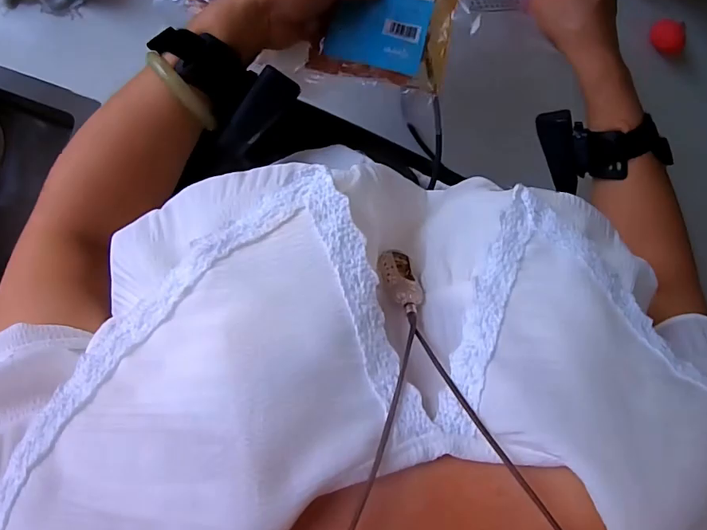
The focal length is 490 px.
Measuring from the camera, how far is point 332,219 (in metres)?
0.182

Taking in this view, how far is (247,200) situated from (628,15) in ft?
2.026

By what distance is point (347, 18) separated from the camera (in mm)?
362

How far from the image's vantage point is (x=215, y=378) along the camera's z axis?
154mm

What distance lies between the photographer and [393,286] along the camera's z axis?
0.202m

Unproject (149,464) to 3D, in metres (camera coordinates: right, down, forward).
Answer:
(-0.062, 0.060, 0.130)

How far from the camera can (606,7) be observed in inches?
11.46

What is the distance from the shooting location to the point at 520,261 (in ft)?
0.627

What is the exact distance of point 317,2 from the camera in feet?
1.058

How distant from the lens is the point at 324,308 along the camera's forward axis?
172 millimetres

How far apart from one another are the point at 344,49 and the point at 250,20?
0.291ft

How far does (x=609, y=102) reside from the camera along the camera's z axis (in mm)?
307

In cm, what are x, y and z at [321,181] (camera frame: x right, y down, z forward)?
(-1.2, -3.2, 18.5)

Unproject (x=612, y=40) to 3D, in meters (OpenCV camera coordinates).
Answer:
(0.192, -0.169, 0.301)

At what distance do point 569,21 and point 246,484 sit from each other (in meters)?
0.349

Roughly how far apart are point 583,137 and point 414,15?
167 mm
